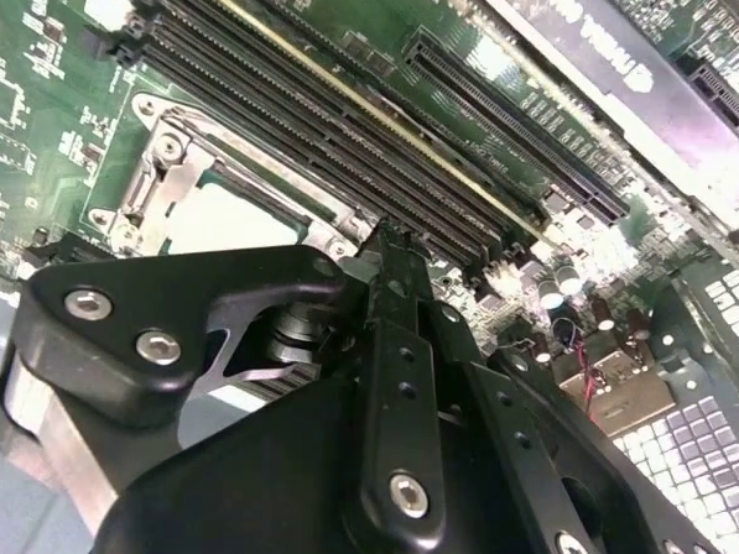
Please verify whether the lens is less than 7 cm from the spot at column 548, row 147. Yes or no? No
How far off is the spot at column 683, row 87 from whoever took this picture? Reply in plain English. The spot at column 683, row 87 sits about 7.9 cm away.
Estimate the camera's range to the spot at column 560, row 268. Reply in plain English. About 19.0 cm from the camera.
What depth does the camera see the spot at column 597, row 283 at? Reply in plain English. 19.4 cm.
